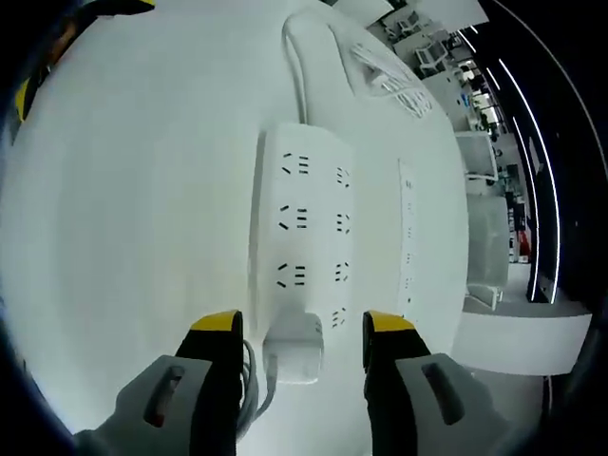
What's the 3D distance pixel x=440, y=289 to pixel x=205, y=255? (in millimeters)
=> 513mm.
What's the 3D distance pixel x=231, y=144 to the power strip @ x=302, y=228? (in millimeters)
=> 101mm.
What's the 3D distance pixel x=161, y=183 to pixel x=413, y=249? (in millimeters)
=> 367mm.
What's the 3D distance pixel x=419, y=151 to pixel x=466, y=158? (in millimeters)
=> 1345mm.
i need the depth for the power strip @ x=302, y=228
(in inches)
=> 6.4in.
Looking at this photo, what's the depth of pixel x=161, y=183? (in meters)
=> 0.132m.
